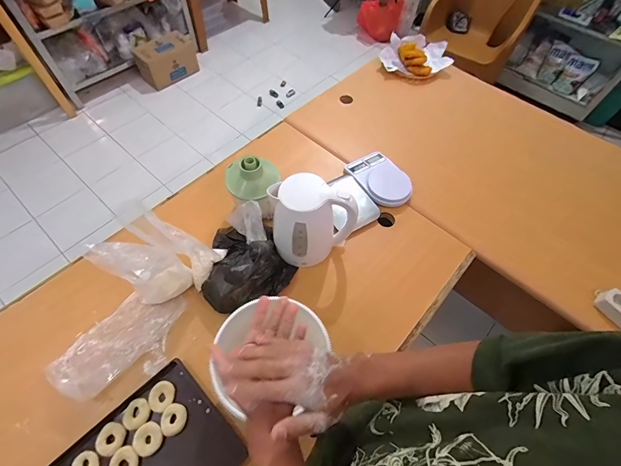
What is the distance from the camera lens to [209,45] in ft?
7.349

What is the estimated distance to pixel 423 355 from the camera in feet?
1.353

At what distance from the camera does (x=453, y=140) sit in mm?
1125

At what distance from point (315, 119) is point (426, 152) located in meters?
0.413

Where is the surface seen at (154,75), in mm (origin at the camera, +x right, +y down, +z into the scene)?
(-995, -1004, 2012)

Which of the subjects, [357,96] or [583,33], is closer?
[357,96]

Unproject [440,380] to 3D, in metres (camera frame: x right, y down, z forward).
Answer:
(0.162, 0.185, 0.396)

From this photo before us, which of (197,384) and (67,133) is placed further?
(67,133)

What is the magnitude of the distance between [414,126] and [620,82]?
1.920 metres

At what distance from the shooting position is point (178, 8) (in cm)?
201.0

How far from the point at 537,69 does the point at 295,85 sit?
1.766 meters

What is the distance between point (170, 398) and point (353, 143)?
911 millimetres

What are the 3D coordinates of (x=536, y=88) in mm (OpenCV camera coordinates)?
(1546, -987, 2160)

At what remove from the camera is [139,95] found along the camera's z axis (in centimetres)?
211.0

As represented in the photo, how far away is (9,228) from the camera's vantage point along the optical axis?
61.83 inches

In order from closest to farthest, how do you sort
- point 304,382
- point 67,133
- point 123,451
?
point 304,382
point 123,451
point 67,133

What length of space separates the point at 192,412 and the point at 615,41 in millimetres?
2930

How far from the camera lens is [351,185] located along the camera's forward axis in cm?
88.4

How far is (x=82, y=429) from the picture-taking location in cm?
64.9

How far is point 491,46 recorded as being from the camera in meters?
1.937

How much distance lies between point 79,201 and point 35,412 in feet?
4.405

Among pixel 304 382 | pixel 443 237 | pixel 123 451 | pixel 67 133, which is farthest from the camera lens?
pixel 67 133

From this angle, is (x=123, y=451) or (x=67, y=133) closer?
(x=123, y=451)
